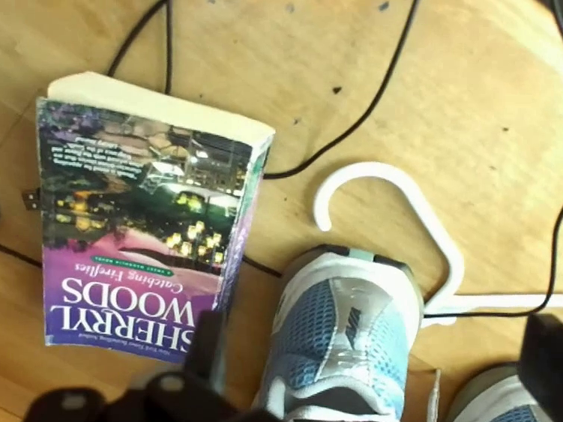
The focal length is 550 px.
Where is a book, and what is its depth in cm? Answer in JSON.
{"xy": [136, 225], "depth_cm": 28.7}
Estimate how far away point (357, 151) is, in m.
0.299
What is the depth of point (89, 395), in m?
0.110
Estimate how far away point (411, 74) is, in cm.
27.2
